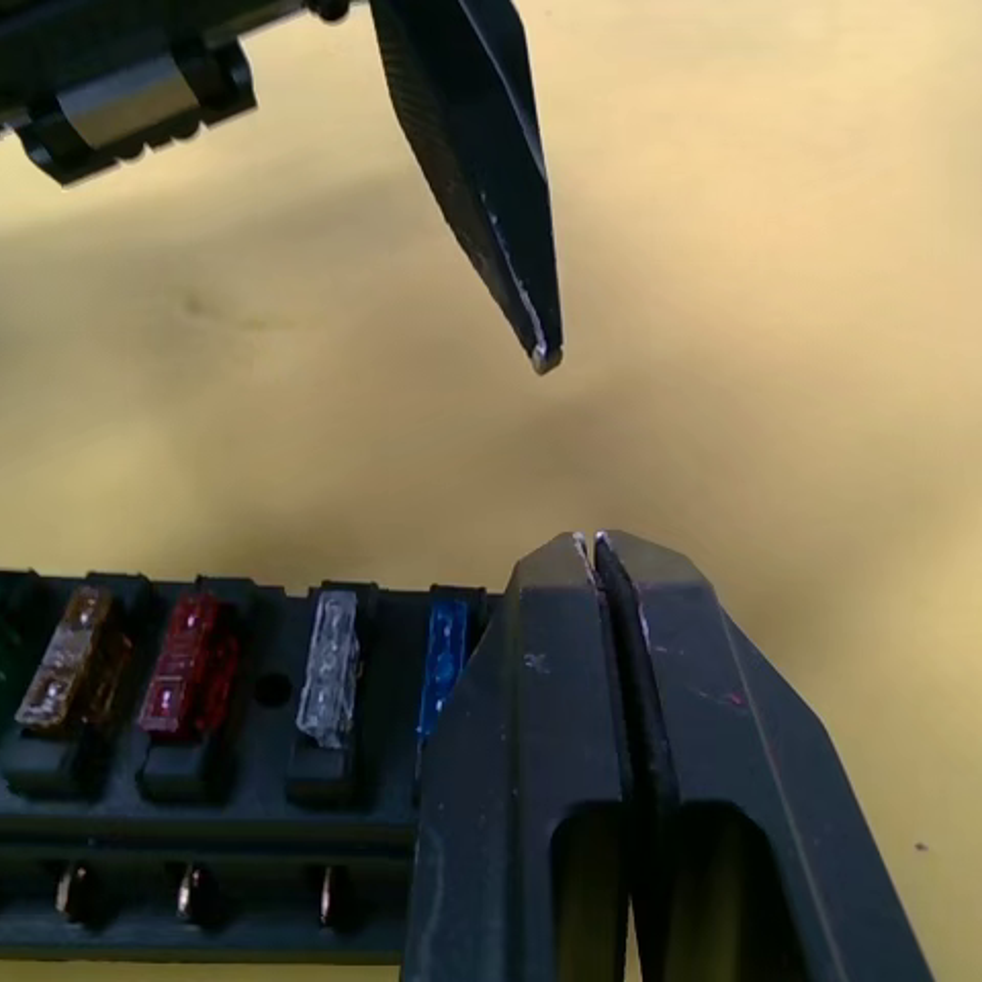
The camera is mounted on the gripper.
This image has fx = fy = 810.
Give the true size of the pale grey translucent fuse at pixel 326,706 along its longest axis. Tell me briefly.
The longest visible dimension of the pale grey translucent fuse at pixel 326,706 is 20mm.
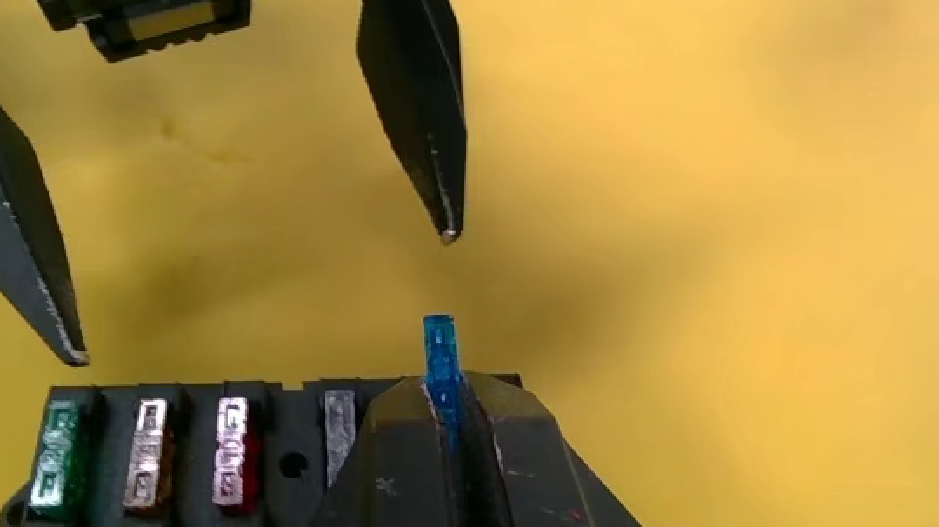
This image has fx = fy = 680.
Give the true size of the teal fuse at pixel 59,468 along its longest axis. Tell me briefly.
The longest visible dimension of the teal fuse at pixel 59,468 is 21mm.
